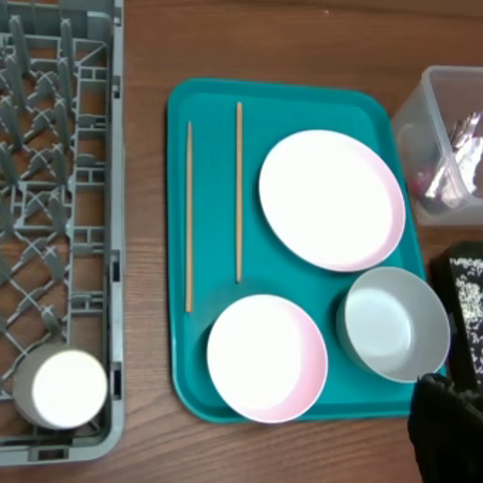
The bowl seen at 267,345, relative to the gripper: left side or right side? Right
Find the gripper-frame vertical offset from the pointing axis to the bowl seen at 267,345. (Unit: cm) Down: 24.2 cm
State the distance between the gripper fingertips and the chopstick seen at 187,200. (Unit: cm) Around 44.6 cm
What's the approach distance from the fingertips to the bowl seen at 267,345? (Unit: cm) Around 29.9 cm
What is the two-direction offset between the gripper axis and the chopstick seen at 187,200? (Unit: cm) Left: 0.5 cm, then down: 13.5 cm
